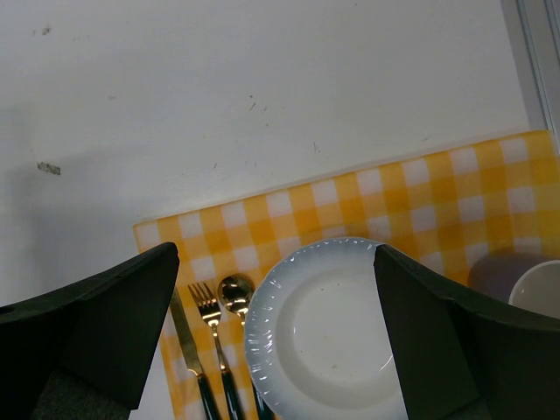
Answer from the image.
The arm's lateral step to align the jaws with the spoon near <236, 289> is 5.1 centimeters left.
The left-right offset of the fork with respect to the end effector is 8.7 centimeters left.
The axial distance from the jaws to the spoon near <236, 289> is 9.1 centimeters.
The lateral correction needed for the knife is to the left.
